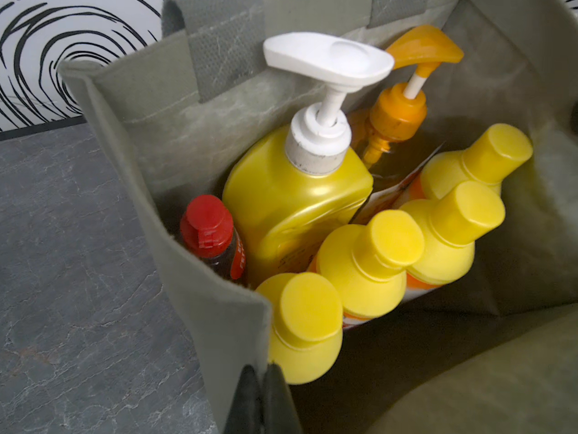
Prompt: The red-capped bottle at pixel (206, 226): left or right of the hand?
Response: Should be left.

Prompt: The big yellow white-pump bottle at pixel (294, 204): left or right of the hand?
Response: Should be right.

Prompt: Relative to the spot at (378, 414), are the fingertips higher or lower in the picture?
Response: In the picture, the fingertips appear higher than the spot at (378, 414).

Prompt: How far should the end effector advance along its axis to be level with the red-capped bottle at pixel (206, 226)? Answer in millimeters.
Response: About 77 millimeters, forward only.

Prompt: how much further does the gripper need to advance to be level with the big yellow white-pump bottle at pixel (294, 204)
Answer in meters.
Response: 0.101 meters forward.

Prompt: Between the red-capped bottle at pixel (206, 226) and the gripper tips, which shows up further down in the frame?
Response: In the frame, the gripper tips appear further down.

